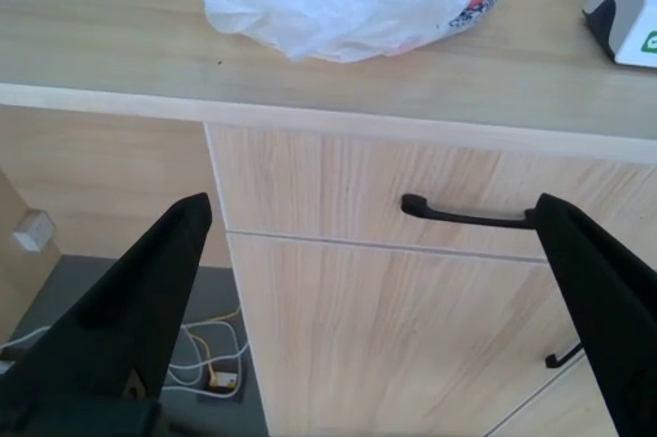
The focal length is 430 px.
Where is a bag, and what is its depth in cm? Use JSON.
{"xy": [342, 22], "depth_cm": 28.8}
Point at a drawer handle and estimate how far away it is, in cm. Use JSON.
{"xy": [415, 208], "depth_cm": 35.0}
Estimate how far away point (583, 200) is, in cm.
33.8
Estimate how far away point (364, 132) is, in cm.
30.0
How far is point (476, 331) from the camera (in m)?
0.501
